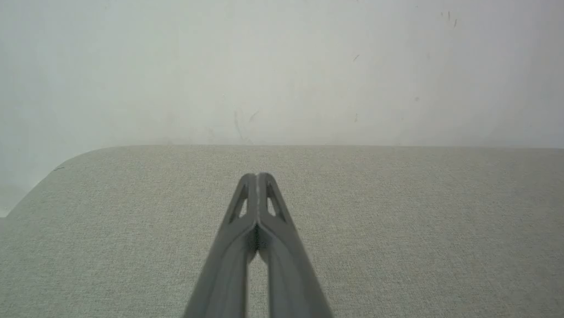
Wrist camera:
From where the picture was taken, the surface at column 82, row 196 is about 330 mm away.
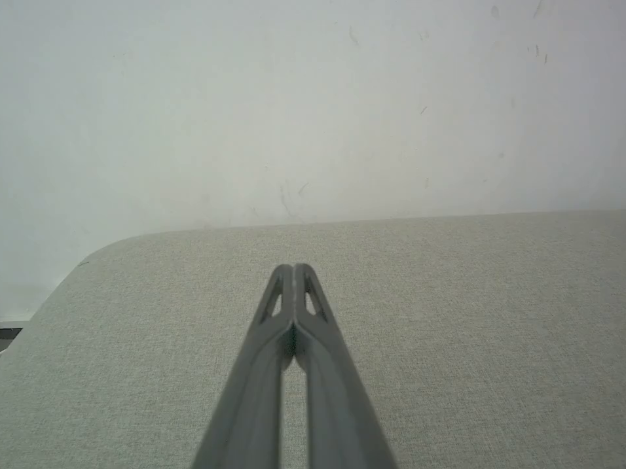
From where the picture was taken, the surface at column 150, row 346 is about 283 mm away.
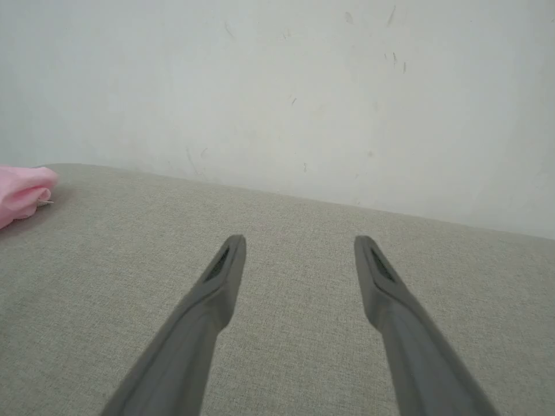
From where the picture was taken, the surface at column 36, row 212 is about 399 mm away.
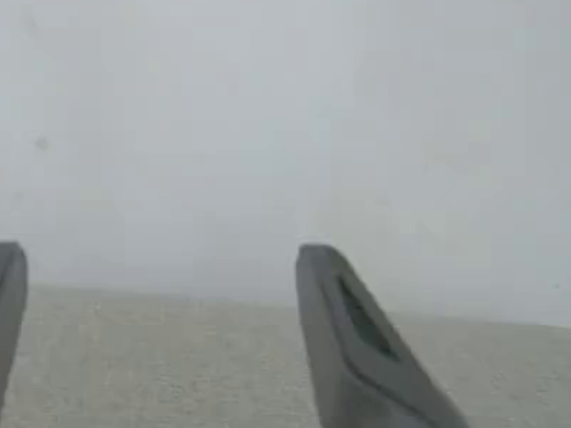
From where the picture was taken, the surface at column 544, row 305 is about 644 mm away.
